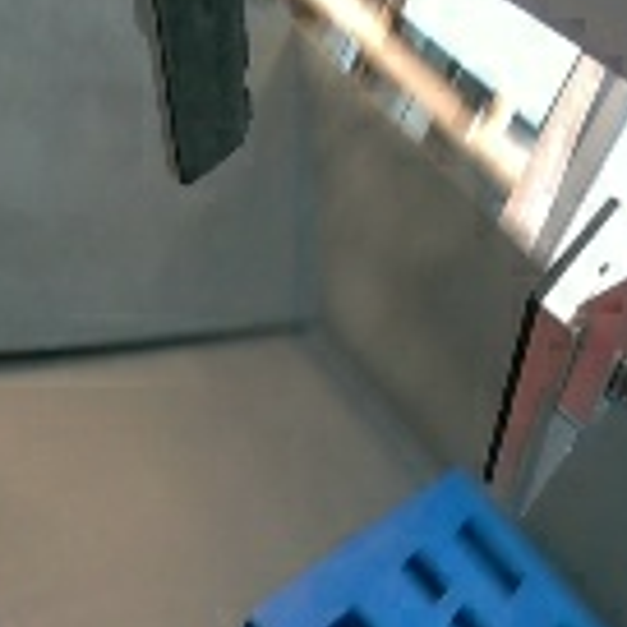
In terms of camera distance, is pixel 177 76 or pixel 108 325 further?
pixel 108 325

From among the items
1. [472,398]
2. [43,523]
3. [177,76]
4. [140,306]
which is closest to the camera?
[177,76]

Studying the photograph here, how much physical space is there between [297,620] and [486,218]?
1.133ft

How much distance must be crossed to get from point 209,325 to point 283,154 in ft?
0.495

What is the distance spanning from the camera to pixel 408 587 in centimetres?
35.9

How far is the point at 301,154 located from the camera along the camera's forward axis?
0.643 meters

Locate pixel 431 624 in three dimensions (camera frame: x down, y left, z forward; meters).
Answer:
(0.116, -0.059, 0.348)

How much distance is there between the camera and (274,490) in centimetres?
44.4

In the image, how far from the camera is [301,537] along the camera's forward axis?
16.85 inches

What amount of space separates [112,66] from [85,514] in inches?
9.18

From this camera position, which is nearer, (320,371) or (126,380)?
(126,380)

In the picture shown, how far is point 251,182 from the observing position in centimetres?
58.4

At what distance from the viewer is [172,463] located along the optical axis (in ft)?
1.350

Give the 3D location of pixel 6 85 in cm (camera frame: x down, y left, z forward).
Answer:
(-9.5, 17.2, 41.4)

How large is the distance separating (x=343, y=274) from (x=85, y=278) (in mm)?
251

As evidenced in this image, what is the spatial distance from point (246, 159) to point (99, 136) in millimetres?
144

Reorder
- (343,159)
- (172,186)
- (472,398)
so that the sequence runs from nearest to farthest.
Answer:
(172,186) < (472,398) < (343,159)

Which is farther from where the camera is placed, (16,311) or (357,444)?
(357,444)

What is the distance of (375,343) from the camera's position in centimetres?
61.1

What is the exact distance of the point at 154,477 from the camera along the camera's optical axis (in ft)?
1.297

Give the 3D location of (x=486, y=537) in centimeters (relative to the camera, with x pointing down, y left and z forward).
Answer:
(10.4, -10.8, 43.9)

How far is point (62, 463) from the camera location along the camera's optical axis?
1.199 feet

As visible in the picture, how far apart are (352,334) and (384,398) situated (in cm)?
5.1
